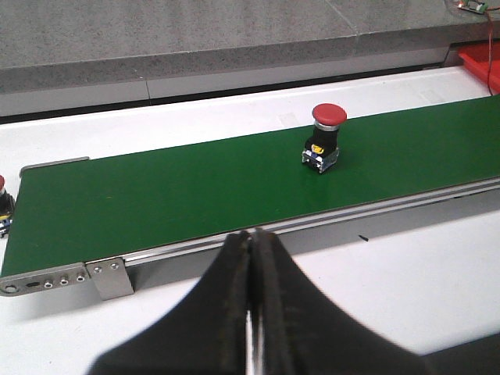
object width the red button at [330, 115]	0.037 metres
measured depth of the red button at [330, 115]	0.421 metres
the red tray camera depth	0.773 metres
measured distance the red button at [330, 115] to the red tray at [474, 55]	0.531 metres
